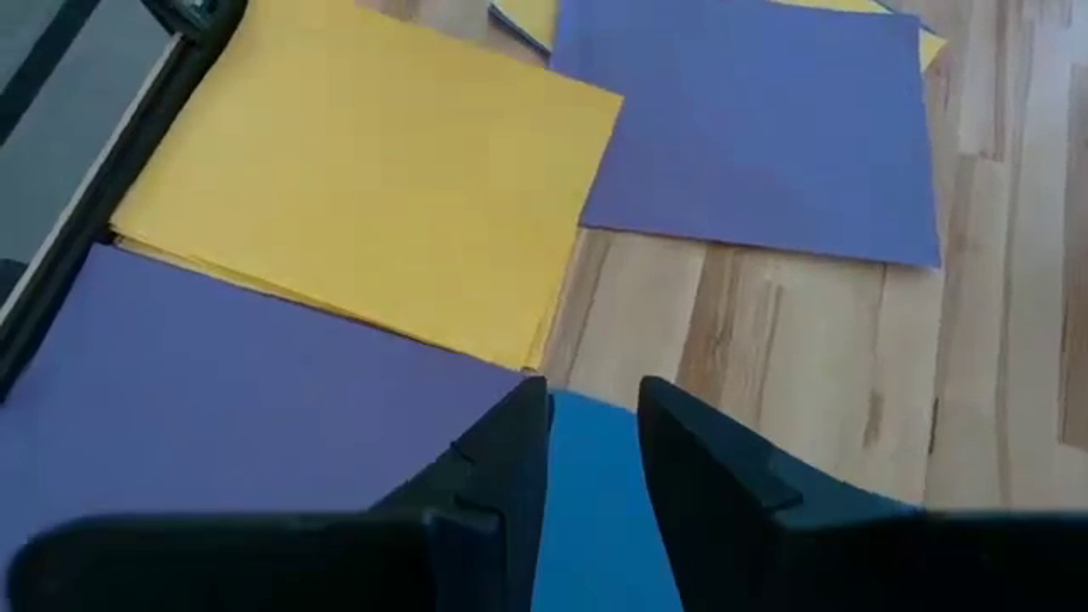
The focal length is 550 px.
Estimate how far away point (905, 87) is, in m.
0.457
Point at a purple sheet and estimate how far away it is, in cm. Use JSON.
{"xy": [769, 153], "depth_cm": 43.1}
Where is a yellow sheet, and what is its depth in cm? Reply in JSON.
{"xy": [364, 181], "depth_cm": 40.1}
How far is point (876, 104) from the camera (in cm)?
45.0
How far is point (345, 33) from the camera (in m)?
0.436
